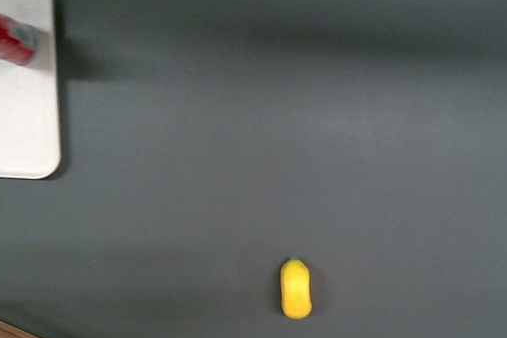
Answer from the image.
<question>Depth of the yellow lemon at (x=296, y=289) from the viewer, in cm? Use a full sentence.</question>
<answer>The distance between the lens and the yellow lemon at (x=296, y=289) is 53.4cm.</answer>
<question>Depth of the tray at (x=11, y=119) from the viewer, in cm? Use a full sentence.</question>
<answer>The distance between the lens and the tray at (x=11, y=119) is 50.7cm.</answer>
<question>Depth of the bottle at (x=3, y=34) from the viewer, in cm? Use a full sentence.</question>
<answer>The distance between the lens and the bottle at (x=3, y=34) is 43.5cm.</answer>
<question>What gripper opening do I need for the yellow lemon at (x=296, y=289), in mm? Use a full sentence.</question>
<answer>The yellow lemon at (x=296, y=289) is roughly 43mm across.</answer>
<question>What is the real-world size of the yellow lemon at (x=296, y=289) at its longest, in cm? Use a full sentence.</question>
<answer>The longest visible dimension of the yellow lemon at (x=296, y=289) is 8.6cm.</answer>
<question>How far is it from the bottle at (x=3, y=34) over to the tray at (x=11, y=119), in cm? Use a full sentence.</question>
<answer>Measured point to point, the bottle at (x=3, y=34) and the tray at (x=11, y=119) are 11.6cm apart.</answer>
